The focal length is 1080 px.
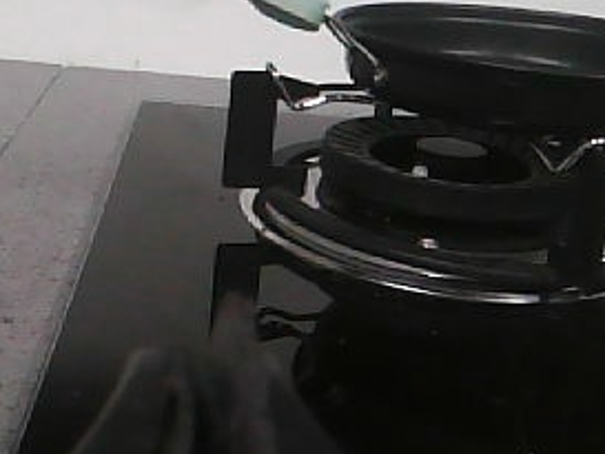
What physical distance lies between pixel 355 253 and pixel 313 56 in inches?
13.55

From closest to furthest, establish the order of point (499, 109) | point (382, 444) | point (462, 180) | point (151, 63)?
point (382, 444), point (499, 109), point (462, 180), point (151, 63)

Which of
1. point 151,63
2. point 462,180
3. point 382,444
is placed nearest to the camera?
point 382,444

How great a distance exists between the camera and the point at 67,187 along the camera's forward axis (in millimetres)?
497

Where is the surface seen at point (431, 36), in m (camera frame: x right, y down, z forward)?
(0.062, -0.092, 0.526)

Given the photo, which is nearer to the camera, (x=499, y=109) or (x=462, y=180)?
(x=499, y=109)

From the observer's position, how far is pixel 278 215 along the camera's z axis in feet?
1.450

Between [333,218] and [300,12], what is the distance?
8.5 cm

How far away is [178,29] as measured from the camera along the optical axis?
28.51 inches

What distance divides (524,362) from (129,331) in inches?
5.16

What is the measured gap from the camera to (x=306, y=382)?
34.0 cm

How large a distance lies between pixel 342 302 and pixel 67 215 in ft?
0.452

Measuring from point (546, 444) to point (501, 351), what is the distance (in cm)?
5.7

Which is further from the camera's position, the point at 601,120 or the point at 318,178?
the point at 318,178

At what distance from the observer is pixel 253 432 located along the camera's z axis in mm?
100

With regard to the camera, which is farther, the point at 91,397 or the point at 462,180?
the point at 462,180

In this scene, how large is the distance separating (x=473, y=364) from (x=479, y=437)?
45mm

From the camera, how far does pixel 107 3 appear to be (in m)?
0.715

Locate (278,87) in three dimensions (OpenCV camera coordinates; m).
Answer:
(-0.010, -0.057, 0.439)

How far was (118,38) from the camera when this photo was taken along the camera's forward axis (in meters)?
0.724

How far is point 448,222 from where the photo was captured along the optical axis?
43.0 cm

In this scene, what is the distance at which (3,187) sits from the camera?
48.8 cm

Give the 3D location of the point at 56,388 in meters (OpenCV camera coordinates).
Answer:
(-0.073, 0.048, 0.320)
